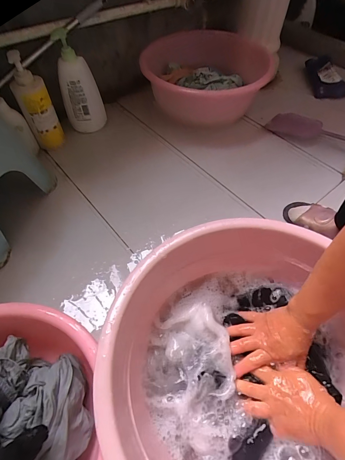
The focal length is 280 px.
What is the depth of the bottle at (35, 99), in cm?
72.6
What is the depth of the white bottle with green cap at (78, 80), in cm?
78.3
